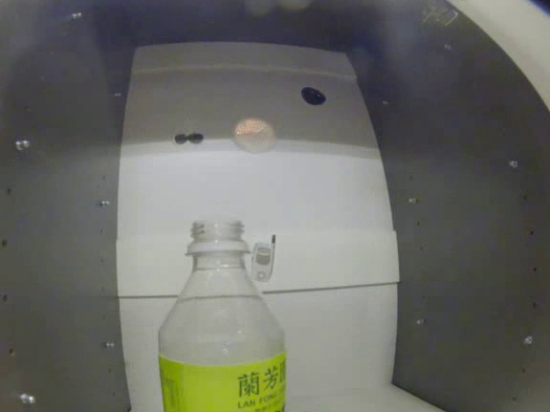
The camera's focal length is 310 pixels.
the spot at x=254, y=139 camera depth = 428mm
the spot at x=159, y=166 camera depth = 376mm
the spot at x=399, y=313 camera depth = 401mm
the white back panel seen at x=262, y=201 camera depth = 402mm
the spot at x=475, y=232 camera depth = 274mm
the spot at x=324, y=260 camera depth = 401mm
